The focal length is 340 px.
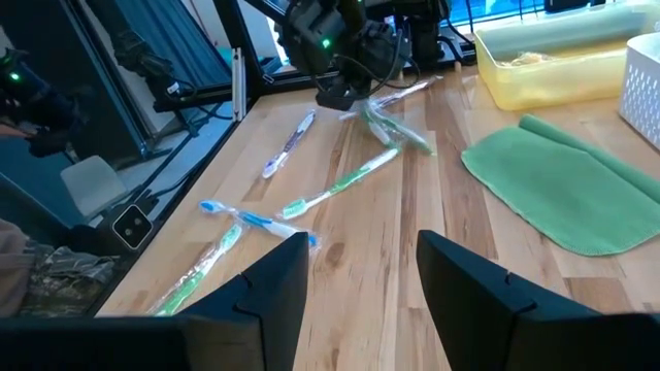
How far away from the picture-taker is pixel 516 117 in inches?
17.72

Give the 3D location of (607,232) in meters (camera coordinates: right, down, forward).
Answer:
(0.233, 0.041, 0.284)

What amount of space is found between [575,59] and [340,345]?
0.45 metres

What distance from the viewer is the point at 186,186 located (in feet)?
1.66

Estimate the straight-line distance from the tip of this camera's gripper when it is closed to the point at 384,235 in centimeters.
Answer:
24.0

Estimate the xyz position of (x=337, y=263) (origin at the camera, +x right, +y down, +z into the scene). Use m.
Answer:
(0.001, 0.077, 0.329)

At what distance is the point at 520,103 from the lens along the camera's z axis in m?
0.46

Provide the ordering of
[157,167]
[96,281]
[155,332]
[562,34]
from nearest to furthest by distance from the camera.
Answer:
1. [155,332]
2. [96,281]
3. [562,34]
4. [157,167]

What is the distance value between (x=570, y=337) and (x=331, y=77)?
1.598 ft

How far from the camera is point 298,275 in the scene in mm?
86

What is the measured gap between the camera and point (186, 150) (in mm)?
2425

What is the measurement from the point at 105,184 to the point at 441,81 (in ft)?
2.35

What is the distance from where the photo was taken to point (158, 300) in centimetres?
34.2

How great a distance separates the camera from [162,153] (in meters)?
2.50

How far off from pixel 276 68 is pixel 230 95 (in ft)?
0.39

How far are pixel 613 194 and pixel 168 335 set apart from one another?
0.38 metres

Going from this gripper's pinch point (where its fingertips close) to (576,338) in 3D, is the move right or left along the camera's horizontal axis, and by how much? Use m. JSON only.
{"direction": "right", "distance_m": 0.022}

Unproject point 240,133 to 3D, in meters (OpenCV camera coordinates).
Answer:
(-0.174, -0.094, 0.607)

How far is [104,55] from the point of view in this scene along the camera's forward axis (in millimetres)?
2249

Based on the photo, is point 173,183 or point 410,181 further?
point 173,183

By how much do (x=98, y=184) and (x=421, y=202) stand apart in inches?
27.45

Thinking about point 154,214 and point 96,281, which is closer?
point 96,281

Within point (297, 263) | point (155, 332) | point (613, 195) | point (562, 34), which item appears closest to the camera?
point (155, 332)

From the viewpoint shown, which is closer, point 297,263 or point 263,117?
point 297,263

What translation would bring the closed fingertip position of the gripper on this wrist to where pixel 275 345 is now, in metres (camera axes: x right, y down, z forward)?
(-0.023, 0.014, -0.042)

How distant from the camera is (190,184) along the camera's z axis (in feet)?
1.66

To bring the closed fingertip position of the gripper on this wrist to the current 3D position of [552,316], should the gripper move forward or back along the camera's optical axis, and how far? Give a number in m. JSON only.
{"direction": "back", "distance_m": 0.054}
